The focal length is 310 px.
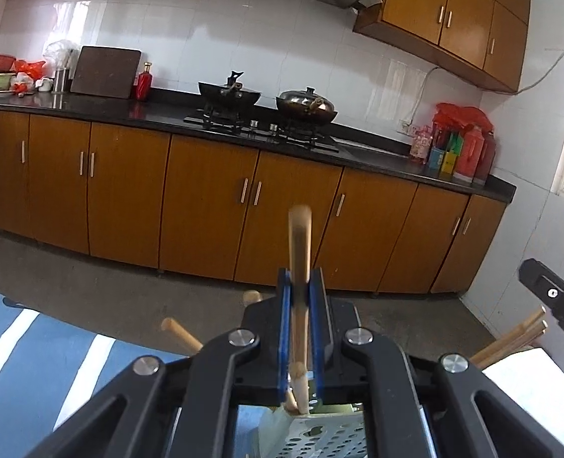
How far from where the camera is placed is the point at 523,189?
140.8 centimetres

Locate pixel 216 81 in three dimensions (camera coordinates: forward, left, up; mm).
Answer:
(1552, 373, 814)

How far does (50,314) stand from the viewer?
0.973 meters

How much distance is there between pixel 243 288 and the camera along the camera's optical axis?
1.539m

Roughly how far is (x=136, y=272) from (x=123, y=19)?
56.01 inches

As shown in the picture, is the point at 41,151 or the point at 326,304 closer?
the point at 326,304

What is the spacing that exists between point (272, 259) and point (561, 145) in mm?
1705

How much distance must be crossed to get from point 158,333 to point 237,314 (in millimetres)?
375

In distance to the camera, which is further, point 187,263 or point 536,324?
point 187,263

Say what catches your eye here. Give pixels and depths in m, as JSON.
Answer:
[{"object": "wooden chopstick", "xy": [299, 276], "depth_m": 0.111}, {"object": "pale green perforated utensil holder", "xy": [316, 442], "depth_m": 0.225}, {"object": "stove", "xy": [264, 126], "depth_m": 1.368}]

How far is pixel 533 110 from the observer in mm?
1310

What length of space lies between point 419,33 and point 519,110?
2.857 ft

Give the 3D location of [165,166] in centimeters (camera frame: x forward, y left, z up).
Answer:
(118.7, 48.0, 24.6)

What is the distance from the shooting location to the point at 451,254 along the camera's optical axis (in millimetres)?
1602

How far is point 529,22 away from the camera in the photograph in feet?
3.915

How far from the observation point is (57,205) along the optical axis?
3.861 ft

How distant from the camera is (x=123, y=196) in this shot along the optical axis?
1214 mm

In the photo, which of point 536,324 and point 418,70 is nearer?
point 536,324
